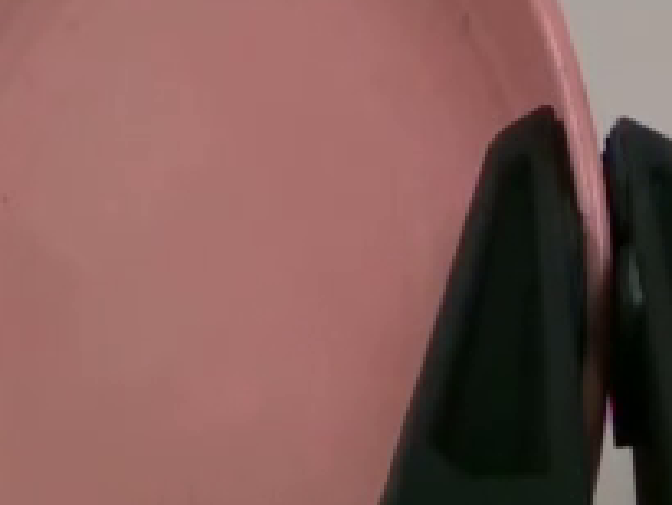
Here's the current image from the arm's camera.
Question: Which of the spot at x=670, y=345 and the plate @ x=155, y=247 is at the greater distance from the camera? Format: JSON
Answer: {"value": "plate @ x=155, y=247"}

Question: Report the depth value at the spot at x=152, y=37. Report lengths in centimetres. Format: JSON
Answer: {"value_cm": 17.2}

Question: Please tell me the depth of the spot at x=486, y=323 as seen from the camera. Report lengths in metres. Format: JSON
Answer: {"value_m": 0.092}

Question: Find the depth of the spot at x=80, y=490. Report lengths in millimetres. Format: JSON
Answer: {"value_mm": 178}

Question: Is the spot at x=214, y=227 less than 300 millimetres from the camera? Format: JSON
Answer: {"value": true}

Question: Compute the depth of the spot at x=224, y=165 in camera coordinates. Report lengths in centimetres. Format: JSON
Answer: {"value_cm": 16.4}

